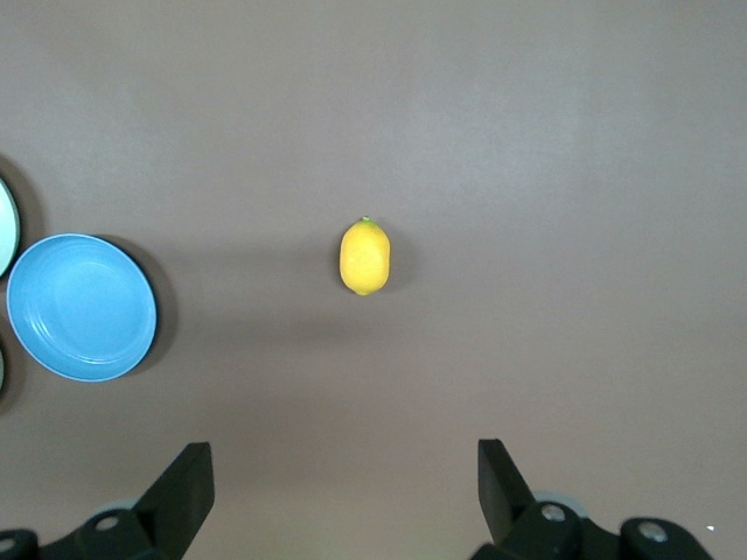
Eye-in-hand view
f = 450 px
Claim one: the blue plate at column 82, row 302 is bigger than the lemon. Claim two: the lemon is bigger than the blue plate at column 82, row 302. Which claim is true, claim one or claim two?
Answer: claim one
If your backpack had only a little room left, which would be easier to squeeze in: the blue plate at column 82, row 302 or the lemon?
Answer: the lemon
